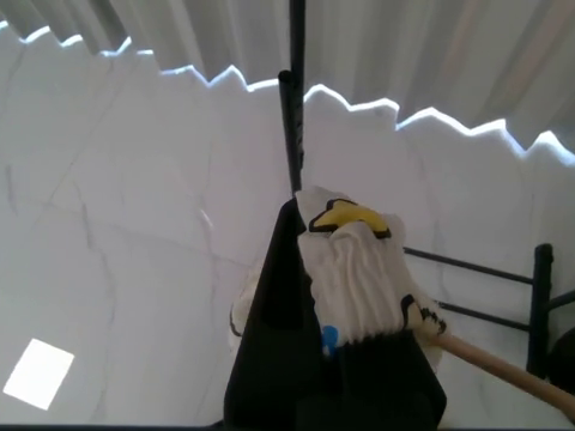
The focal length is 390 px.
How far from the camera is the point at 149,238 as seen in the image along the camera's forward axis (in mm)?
1275

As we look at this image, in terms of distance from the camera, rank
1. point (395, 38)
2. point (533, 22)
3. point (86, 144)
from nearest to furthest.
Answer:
point (533, 22) → point (395, 38) → point (86, 144)

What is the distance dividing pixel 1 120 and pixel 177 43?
2.535ft

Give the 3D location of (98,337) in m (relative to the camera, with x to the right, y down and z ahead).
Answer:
(-0.566, 0.366, 1.146)

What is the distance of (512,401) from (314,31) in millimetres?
1207

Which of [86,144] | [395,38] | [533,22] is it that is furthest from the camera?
[86,144]

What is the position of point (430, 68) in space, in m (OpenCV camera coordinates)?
(0.443, -0.454, 1.212)

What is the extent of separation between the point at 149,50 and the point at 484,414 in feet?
5.66

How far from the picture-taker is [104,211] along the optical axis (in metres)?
1.32

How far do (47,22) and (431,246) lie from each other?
1760mm

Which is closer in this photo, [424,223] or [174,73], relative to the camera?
[424,223]

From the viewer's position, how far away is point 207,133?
1.44 m

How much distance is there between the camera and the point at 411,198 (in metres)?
1.30

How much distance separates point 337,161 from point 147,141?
70.1 cm

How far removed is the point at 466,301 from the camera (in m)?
1.16

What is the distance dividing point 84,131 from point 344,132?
3.239ft

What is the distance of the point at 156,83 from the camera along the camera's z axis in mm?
1551

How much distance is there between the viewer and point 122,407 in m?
1.06

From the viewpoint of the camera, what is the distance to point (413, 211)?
50.55 inches

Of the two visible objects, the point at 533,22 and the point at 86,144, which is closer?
the point at 533,22

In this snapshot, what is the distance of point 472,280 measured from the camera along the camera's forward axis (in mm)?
1180

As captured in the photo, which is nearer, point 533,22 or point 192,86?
point 533,22

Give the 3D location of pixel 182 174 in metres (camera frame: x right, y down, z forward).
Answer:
(-0.371, -0.146, 1.375)
